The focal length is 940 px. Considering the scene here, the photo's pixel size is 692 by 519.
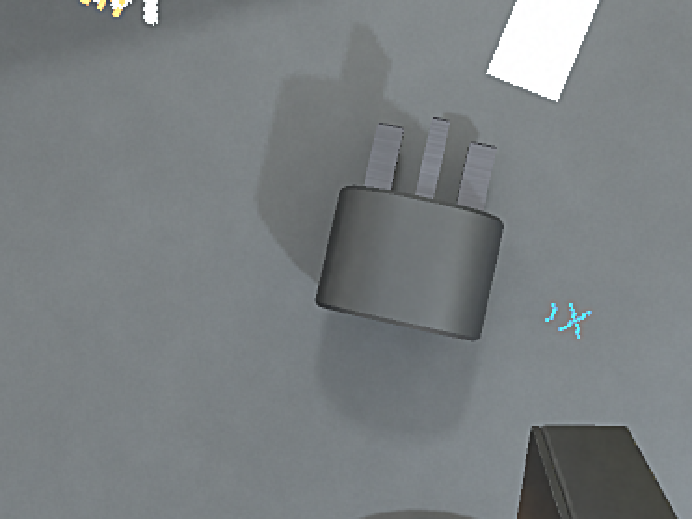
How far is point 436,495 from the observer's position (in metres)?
0.22

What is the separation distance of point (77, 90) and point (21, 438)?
87 mm

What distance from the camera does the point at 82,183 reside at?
0.23 metres

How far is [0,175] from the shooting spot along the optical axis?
0.23m

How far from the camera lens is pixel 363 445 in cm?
22.6

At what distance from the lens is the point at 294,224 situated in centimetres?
22.9

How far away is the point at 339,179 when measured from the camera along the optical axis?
229 millimetres

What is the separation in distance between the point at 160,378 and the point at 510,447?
86 millimetres

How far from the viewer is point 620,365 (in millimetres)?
224

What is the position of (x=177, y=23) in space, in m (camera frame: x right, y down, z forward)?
(-0.042, -0.059, 0.233)

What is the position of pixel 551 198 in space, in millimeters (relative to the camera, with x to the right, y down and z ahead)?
(49, -15, 226)

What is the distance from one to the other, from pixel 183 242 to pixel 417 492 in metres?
0.08

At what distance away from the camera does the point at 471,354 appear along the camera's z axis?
0.739 feet
